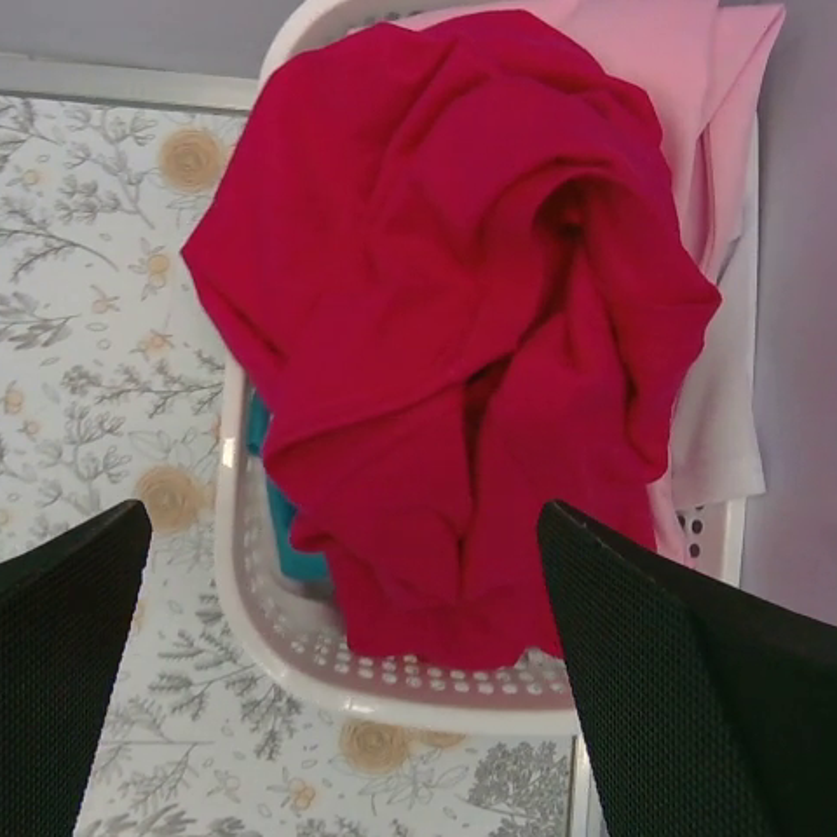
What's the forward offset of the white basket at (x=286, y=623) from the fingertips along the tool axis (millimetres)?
Roughly 58 millimetres ahead of the tips.
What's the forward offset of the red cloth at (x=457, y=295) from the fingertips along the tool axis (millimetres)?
Roughly 128 millimetres ahead of the tips.
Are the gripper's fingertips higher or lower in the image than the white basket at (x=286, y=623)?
The gripper's fingertips are higher in the image.
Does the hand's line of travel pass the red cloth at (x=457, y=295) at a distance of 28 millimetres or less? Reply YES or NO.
NO
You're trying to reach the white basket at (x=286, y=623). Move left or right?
It's left for the white basket at (x=286, y=623).
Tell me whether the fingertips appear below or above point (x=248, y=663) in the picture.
The fingertips appear above point (x=248, y=663) in the picture.
